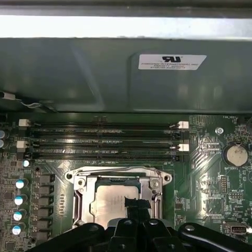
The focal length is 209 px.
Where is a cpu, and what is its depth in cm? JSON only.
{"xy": [109, 202], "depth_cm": 19.2}
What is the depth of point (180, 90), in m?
0.14
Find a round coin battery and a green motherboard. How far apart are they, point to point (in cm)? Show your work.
Round coin battery: pixel (234, 155), depth ≈ 19.8 cm
Green motherboard: pixel (203, 173), depth ≈ 20.2 cm
Offset in the image plane ≈ 3.3 cm
Depth offset = 20.2 - 19.8 = 0.4 cm
Straight-line distance = √(offset in the image plane² + depth offset²) = √(3.3² + 0.4²) = 3.3 cm
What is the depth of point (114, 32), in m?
0.06
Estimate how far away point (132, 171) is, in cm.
20.0
